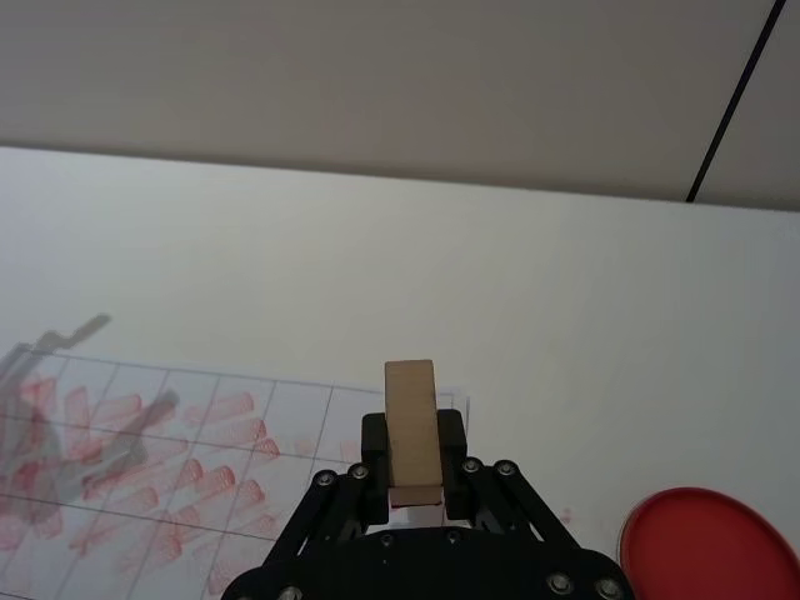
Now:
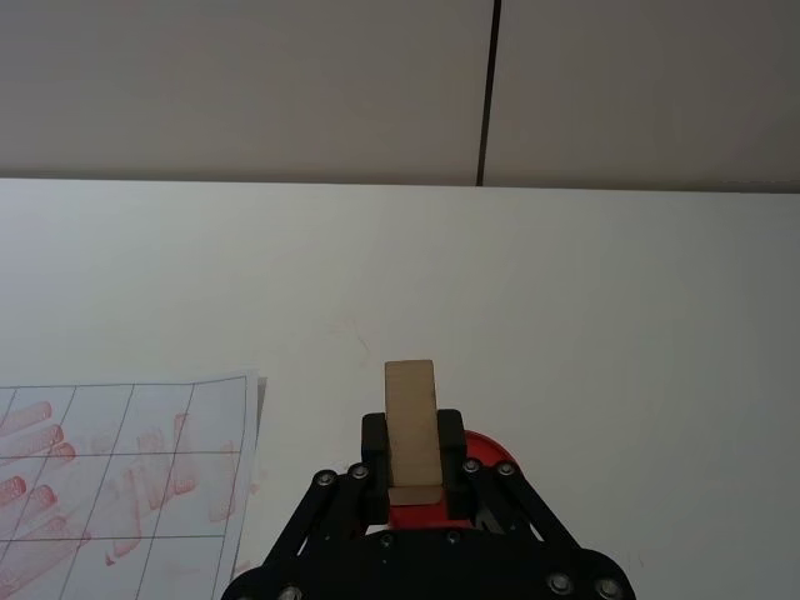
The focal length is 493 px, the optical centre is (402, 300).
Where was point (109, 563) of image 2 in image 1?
hidden
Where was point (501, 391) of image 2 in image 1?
[731, 454]
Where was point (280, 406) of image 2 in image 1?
[478, 434]
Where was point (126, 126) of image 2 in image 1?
[317, 120]
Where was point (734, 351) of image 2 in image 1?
out of view
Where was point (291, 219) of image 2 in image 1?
[481, 229]
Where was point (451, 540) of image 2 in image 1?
on the gripper
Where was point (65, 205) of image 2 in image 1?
[253, 194]
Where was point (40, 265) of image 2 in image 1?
[233, 253]
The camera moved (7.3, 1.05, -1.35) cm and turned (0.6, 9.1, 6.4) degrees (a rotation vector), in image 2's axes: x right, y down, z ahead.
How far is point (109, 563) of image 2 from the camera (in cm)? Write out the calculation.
In image 1: hidden, so can't triangulate
Estimated depth: about 22.4 cm
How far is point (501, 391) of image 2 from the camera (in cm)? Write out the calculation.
In image 1: (731, 454)
Lens distortion: small
Without the rotation = (731, 454) rotated by (-0.6, -9.1, -6.4) degrees = (642, 416)
Disparity in x = 642 - 501 = 141 px
Pixels from centre = 642 - 402 = 240 px
Depth = (focal length * move right - pixels from centre * move ahead) / disparity = (493 * 7.3 - 240 * (-1.35)) / 141 = (3598.9 - (-324)) / 141 = 3922.9 / 141 = 27.8 cm
